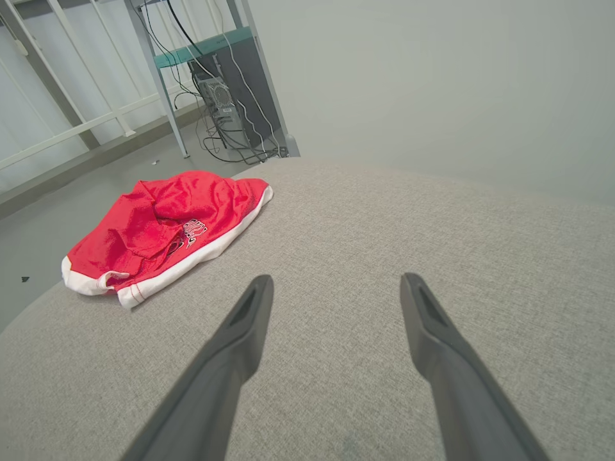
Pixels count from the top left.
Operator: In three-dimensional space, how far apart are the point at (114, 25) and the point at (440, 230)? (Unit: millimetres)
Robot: 2875 mm.
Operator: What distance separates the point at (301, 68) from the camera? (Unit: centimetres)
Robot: 84.5 cm.
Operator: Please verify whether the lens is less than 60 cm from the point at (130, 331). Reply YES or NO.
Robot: YES.
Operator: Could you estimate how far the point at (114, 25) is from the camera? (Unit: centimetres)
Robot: 232.6 cm.
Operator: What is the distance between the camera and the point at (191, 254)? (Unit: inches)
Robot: 12.4 in.
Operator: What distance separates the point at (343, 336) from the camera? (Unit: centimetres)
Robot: 20.1 cm.
